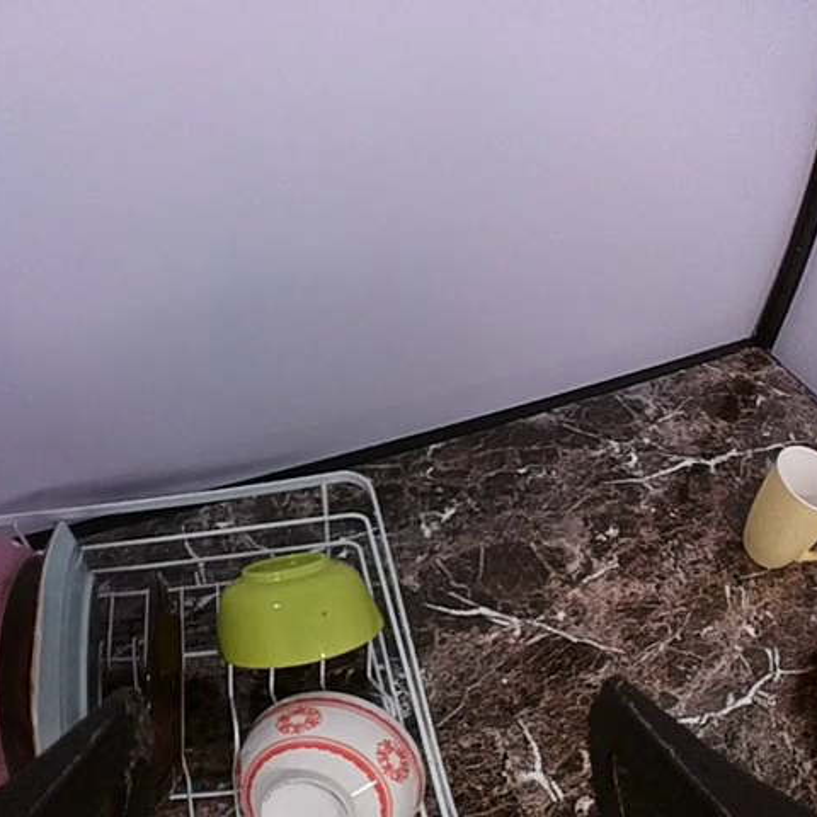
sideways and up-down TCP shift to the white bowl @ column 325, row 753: 20 mm left, then 186 mm down
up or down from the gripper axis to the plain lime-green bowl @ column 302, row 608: Down
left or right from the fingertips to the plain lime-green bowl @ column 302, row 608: Left
